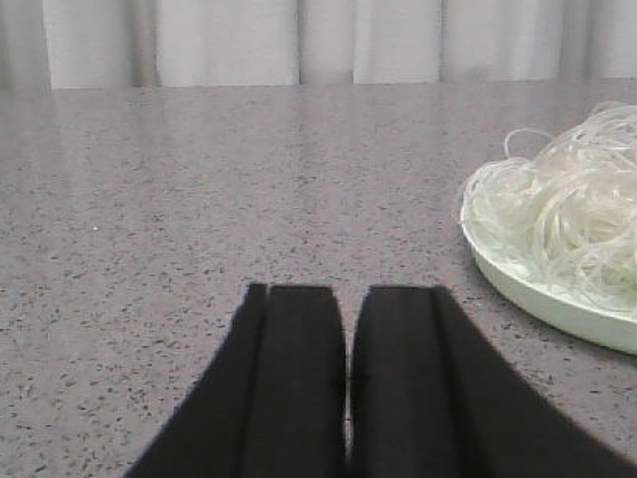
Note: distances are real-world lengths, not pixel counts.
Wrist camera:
| d(the spot at x=595, y=5, the spot at x=143, y=461) | 29.0 in |
| distance camera to the spot at x=202, y=208 | 17.1 in |
| Euclidean distance the spot at x=247, y=382 to the spot at x=487, y=376 | 1.1 in |
| the spot at x=595, y=5 observed depth | 27.9 in |
| measured distance the spot at x=509, y=70 to the spot at x=202, y=208 | 15.6 in |
